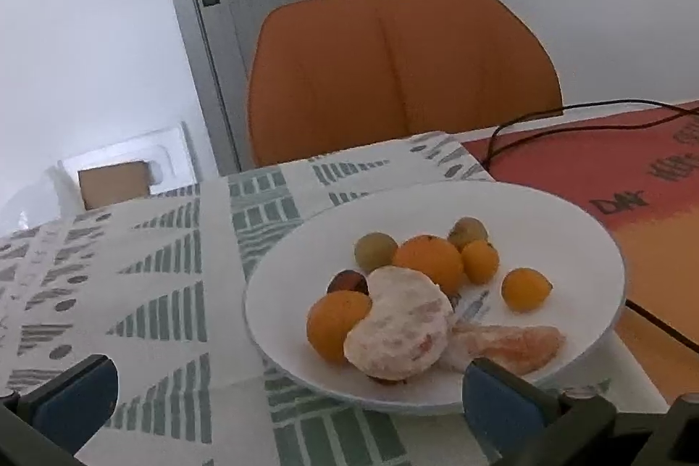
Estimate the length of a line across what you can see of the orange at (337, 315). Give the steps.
Real span ≈ 3.5 cm
Endpoints: (319, 354), (349, 291)
Apparent span = √((349 − 319)² + (354 − 291)²) = 70 px
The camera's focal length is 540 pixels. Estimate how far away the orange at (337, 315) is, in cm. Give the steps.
Distance = focal length × real span ÷ apparent span = 540 × 3.5 ÷ 70 = 27.0 cm
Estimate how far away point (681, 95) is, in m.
0.719
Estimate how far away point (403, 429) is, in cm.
23.4
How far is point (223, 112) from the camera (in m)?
1.741
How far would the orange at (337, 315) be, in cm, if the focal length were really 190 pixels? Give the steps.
Distance = focal length × real span ÷ apparent span = 190 × 3.5 ÷ 70 = 9.5 cm
